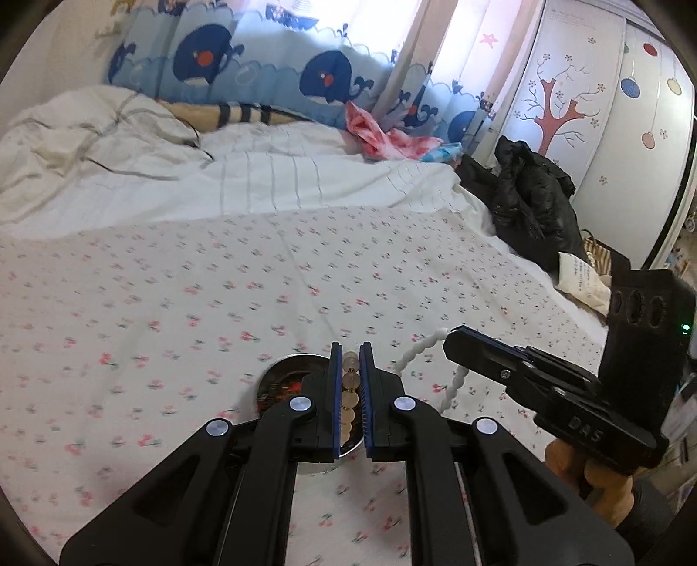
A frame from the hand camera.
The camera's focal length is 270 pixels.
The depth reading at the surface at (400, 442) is seven centimetres.
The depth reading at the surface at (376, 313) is thirty-five centimetres.
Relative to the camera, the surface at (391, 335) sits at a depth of thirty-two centimetres.
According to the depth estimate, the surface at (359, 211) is fifty-five centimetres from the camera.
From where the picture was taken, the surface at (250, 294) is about thirty-one centimetres away.
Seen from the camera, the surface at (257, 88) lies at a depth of seventy-one centimetres.
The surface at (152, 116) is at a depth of fifty centimetres.
